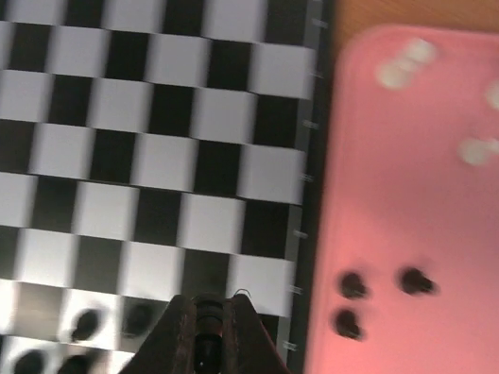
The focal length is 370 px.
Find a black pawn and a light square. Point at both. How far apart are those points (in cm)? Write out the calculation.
Black pawn: pixel (88, 321), depth: about 21.3 cm
Light square: pixel (105, 209), depth: about 21.9 cm
Gap in the image plane: about 6.5 cm
Depth gap = 21.9 - 21.3 = 0.6 cm
Distance = sqrt(gap in the image plane^2 + depth gap^2) = sqrt(6.5^2 + 0.6^2) = 6.5 cm
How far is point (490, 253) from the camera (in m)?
0.220
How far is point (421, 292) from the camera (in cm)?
21.7
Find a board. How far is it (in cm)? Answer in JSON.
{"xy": [115, 123], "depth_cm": 22.4}
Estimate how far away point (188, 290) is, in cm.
21.3
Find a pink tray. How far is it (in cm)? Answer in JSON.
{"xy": [407, 204], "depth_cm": 22.5}
